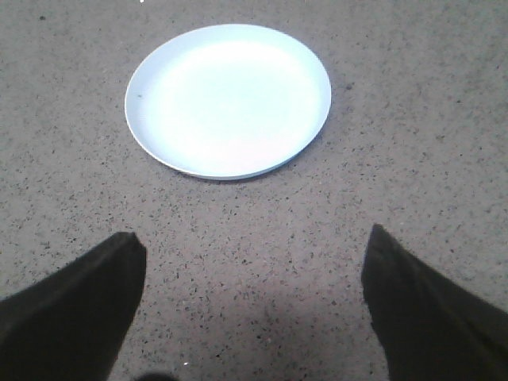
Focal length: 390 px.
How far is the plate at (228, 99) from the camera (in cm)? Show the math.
Actual span ~ 18.2 cm
Edge pixels: (125, 101), (330, 101)
Apparent span = 330 - 125 = 205 px
Distance = focal length * actual span / apparent span = 390 * 18.2 / 205 = 34.6 cm
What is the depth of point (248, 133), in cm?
34.8
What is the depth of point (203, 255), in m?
0.29
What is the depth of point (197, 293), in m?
0.27
